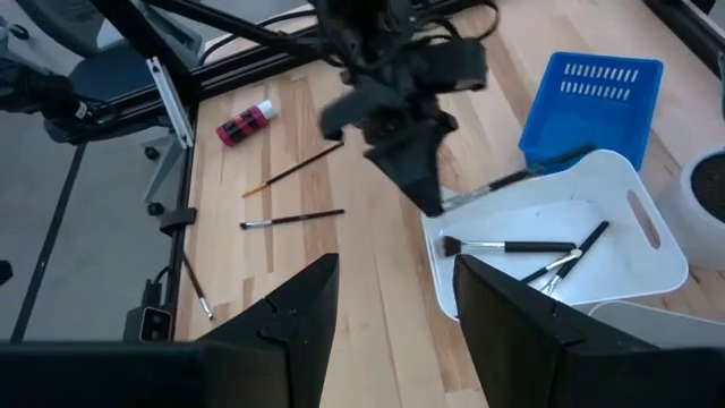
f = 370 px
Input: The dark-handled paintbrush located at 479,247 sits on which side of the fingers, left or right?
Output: right
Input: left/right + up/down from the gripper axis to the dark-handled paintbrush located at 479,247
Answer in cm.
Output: 11.7 to the right; 12.8 down
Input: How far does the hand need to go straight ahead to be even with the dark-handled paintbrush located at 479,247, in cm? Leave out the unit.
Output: 26.6
